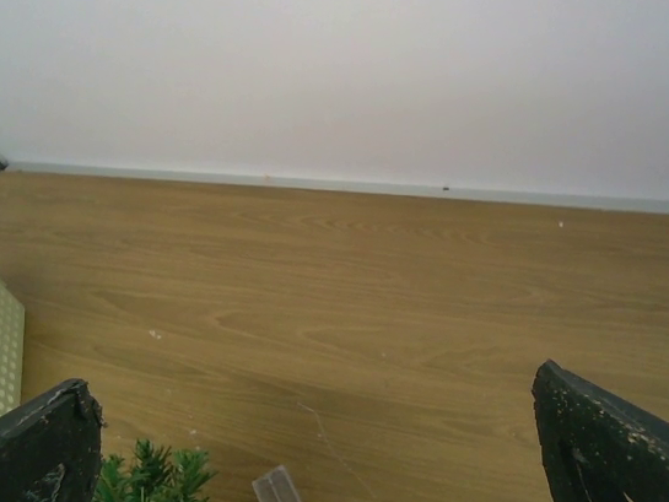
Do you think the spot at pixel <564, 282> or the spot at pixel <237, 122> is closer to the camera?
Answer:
the spot at pixel <564, 282>
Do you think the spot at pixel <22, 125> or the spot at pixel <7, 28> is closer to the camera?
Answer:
the spot at pixel <7, 28>
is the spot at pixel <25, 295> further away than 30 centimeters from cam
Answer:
yes
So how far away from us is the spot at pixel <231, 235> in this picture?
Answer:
65.8 centimeters
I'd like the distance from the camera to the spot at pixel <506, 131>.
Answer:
58.8 centimeters
